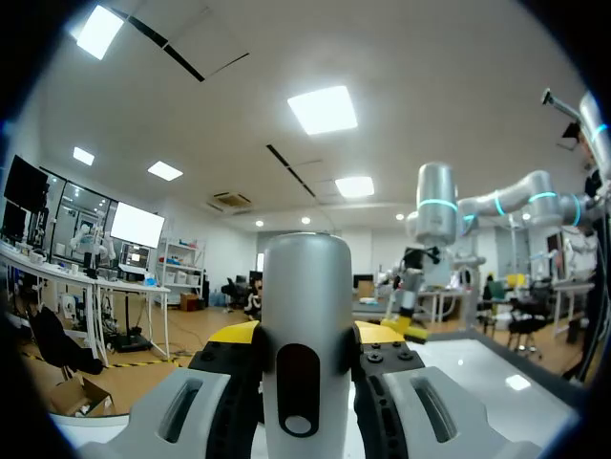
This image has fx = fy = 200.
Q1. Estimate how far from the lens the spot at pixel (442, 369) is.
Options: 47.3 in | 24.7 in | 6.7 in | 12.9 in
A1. 12.9 in

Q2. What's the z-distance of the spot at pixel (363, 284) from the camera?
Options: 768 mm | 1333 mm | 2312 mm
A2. 2312 mm

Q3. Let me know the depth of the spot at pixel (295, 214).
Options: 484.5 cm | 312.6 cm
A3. 484.5 cm

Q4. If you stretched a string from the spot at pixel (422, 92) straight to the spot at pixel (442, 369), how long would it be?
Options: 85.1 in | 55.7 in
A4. 85.1 in

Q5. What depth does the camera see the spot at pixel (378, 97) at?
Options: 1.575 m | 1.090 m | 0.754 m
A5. 1.575 m

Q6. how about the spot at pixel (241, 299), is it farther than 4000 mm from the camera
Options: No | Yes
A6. Yes

